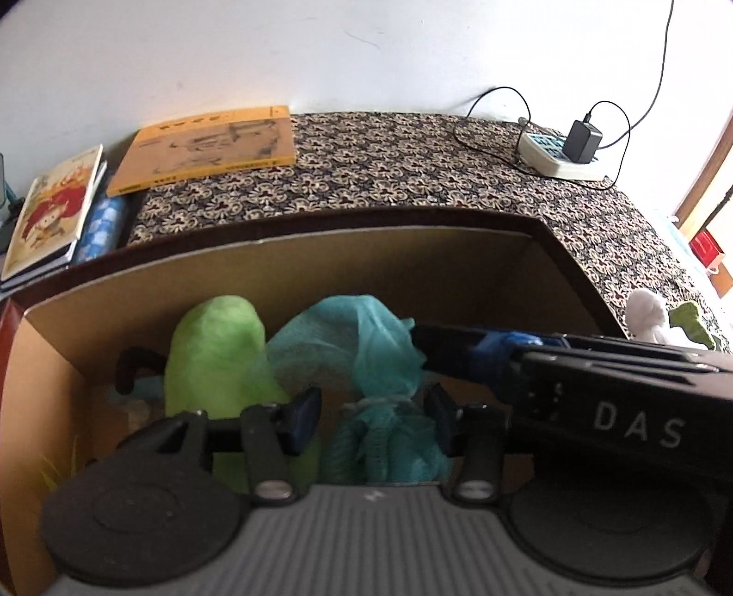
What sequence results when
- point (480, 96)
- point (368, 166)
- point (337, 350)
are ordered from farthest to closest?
point (480, 96) → point (368, 166) → point (337, 350)

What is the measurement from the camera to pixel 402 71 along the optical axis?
47.6 centimetres

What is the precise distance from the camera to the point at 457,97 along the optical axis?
53.3cm

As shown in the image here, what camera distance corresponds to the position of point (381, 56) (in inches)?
17.62

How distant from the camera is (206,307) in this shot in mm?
161

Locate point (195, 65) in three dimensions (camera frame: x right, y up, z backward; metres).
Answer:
(-0.255, 0.344, -0.376)

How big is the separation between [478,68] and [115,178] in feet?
1.959

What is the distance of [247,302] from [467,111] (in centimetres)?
57.8

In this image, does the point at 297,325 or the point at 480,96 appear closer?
the point at 297,325

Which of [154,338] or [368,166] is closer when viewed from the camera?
[154,338]

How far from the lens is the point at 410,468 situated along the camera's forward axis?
0.375ft

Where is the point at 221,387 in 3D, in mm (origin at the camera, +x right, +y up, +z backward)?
(-62, -38, -135)

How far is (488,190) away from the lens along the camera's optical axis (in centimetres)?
40.2

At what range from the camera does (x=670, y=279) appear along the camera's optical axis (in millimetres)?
354

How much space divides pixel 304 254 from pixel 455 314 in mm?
119

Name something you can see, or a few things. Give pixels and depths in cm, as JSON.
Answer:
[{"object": "box", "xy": [292, 262], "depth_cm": 17.5}, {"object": "patterned cloth", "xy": [412, 160], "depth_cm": 42.5}]

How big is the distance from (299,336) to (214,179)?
312mm

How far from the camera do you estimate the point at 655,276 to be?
0.353 metres
